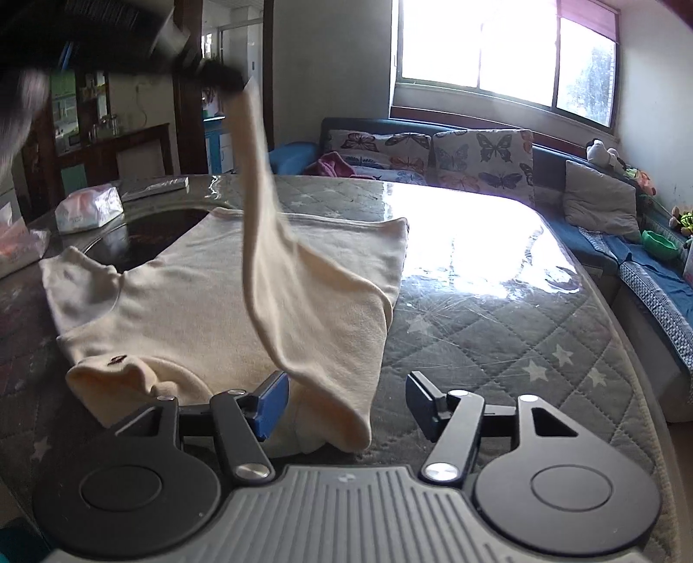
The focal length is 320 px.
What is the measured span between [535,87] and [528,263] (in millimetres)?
2733

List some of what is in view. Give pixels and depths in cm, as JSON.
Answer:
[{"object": "quilted table", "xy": [498, 329], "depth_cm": 24.5}]

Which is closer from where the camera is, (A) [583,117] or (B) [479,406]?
(B) [479,406]

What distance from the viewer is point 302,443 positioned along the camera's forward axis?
13.8 centimetres

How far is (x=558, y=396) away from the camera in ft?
0.60

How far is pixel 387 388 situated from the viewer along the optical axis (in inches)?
7.70

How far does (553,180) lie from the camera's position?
1588 mm

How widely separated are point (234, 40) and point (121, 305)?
4476mm

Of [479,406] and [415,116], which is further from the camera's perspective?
[415,116]

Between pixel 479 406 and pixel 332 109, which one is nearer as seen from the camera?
pixel 479 406

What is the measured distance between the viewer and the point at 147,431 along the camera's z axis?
2.63 inches

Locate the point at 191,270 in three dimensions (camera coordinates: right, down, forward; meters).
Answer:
(-0.159, -0.031, 0.304)

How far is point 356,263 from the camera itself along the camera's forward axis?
0.31 m

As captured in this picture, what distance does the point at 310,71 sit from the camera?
1669 mm

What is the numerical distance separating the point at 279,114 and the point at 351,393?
2.17m

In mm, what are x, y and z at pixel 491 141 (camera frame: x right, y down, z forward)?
(820, -889, 1521)

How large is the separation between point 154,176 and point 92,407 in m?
2.75

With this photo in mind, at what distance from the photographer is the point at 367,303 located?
9.29 inches
